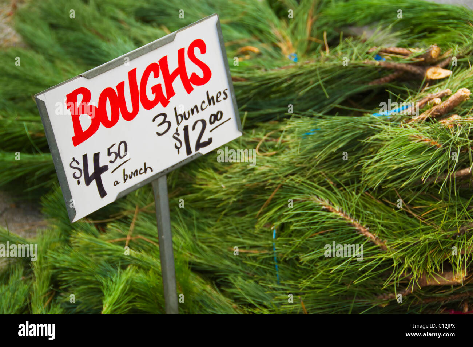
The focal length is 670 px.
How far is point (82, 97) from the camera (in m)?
0.896
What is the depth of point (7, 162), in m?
1.315
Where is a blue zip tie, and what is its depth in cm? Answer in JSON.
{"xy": [274, 255], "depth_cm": 111.5}
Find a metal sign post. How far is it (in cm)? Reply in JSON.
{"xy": [165, 244], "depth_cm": 97.8}
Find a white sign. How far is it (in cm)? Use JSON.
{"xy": [140, 116], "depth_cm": 93.6}
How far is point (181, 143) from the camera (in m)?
0.971
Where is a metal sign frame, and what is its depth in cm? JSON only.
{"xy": [107, 69], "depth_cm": 90.3}
